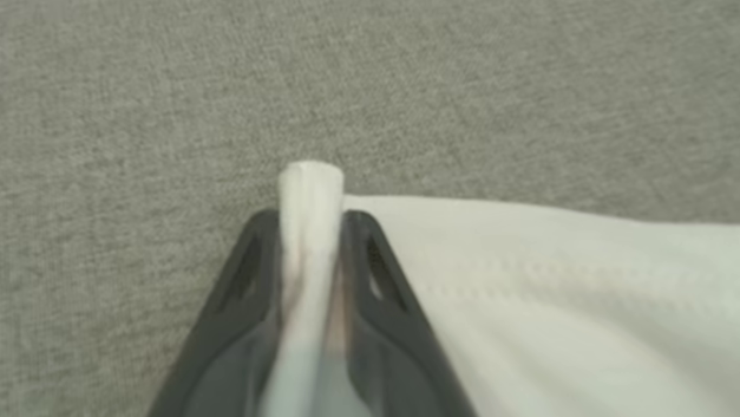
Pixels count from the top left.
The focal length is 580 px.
Is pixel <341, 128> more remote from the camera than pixel <126, 398>? Reply YES or NO.

YES

Would you say pixel <372, 103> lies more than 30 centimetres from where the camera is? Reply YES or NO.

NO

depth from camera for pixel <595, 76>
Reply in plain English.

Close to 11.7 centimetres.

From where this photo was taken, how far away is pixel <72, 330>? Reply in plain English.

Roughly 8.1 centimetres.

If I'm looking through this camera, how far away is pixel <17, 258>? Reply in plain English.

8.4 centimetres.

What depth does the camera see pixel <429, 36> at? Reply in plain English.

Approximately 11.7 centimetres.

Find the real distance, not the image one, between pixel <341, 128> and pixel <126, 398>. Reply in plain English.

It comes to 5.7 centimetres.

